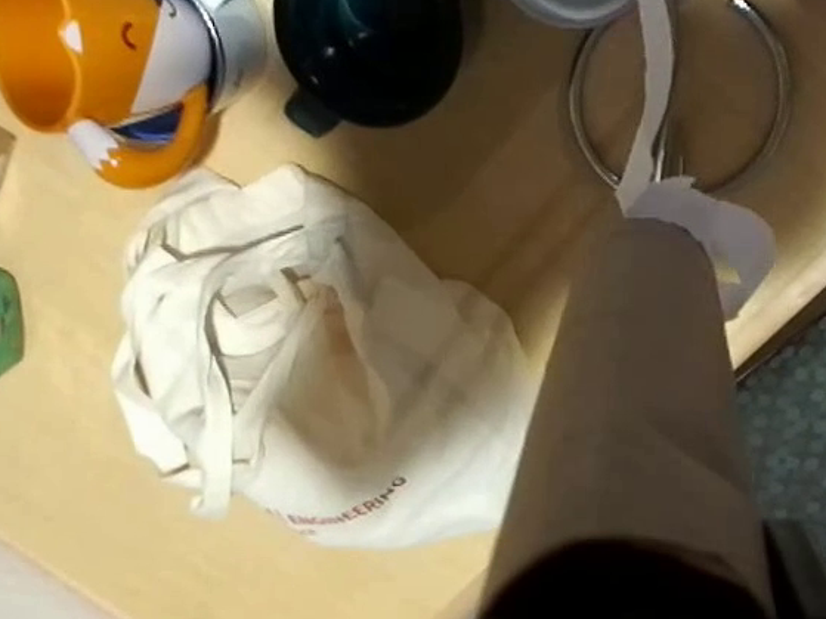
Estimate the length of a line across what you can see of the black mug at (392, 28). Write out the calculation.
Actual size ≈ 10.2 cm
Opposite edges: (275, 40), (463, 21)
Size in the image = √((463 − 275)² + (40 − 21)²) = 189 px
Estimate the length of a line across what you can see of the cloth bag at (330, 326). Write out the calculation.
Actual size ≈ 20.9 cm
Opposite edges: (283, 522), (361, 202)
Size in the image = √((361 − 283)² + (522 − 202)²) = 329 px
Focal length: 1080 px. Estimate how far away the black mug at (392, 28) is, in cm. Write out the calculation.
Depth = focal length × actual size ÷ size in the image = 1080 × 10.2 ÷ 189 = 58.3 cm
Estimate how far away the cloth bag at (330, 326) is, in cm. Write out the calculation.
Depth = focal length × actual size ÷ size in the image = 1080 × 20.9 ÷ 329 = 68.6 cm
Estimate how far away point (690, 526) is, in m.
0.132
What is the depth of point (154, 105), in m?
0.579
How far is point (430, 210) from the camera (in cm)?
70.4
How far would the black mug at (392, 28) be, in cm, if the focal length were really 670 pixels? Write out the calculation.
Depth = focal length × actual size ÷ size in the image = 670 × 10.2 ÷ 189 = 36.2 cm
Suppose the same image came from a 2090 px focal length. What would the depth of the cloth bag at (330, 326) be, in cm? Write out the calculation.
Depth = focal length × actual size ÷ size in the image = 2090 × 20.9 ÷ 329 = 132.8 cm
